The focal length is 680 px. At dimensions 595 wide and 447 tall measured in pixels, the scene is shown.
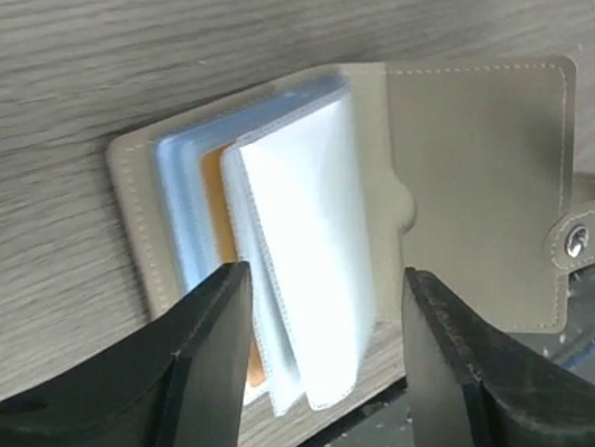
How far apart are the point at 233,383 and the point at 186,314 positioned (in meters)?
0.02

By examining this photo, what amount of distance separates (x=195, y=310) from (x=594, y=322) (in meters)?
0.36

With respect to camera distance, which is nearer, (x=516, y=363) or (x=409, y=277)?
(x=516, y=363)

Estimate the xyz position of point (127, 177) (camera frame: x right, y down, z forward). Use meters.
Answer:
(-0.048, -0.013, 0.192)

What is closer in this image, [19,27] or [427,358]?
[427,358]

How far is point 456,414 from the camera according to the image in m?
0.08

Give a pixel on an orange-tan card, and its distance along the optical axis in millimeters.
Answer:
(211,191), 191 millimeters

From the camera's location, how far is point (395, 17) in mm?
239

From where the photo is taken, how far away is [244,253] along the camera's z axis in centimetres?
19.1

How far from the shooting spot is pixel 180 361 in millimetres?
91

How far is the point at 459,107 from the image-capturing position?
19.9 centimetres

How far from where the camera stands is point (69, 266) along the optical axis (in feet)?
0.62

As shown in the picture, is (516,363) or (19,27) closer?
(516,363)

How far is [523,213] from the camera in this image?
0.712 ft

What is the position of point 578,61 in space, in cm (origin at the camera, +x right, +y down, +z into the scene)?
(13.9, -8.0, 32.1)

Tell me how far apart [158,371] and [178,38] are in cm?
12.6

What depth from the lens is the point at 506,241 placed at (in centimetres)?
22.1

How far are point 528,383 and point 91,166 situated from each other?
0.14m
